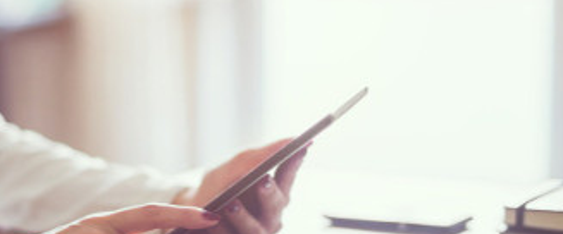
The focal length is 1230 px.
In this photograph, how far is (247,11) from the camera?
129 inches

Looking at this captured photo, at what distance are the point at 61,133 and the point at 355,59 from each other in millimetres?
813

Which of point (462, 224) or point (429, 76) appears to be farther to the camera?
point (429, 76)

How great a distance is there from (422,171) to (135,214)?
2375 millimetres

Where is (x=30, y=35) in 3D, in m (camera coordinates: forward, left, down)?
(3.09, 0.64, -0.21)

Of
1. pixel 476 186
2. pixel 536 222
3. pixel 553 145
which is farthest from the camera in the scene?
pixel 553 145

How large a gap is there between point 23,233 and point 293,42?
217 cm

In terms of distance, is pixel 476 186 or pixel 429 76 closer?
pixel 476 186

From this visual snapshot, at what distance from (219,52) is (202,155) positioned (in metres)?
0.28

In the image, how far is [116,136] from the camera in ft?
10.3

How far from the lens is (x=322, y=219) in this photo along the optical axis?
1.25m

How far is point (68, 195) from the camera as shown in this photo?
1.28 meters

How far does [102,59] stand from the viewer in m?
3.10

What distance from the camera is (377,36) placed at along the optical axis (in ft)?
10.8

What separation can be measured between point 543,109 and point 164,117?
0.95m

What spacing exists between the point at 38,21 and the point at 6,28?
0.16 m

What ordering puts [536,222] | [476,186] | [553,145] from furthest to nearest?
[553,145] > [476,186] > [536,222]

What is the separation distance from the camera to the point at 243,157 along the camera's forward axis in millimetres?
1171

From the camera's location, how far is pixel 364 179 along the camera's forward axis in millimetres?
1469

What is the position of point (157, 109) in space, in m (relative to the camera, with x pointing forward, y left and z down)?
(3.13, 0.32, -0.02)

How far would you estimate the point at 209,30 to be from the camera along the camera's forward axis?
10.5 feet

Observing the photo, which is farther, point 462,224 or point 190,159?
point 190,159

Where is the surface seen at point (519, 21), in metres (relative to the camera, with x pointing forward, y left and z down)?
(3.10, -0.59, -0.24)
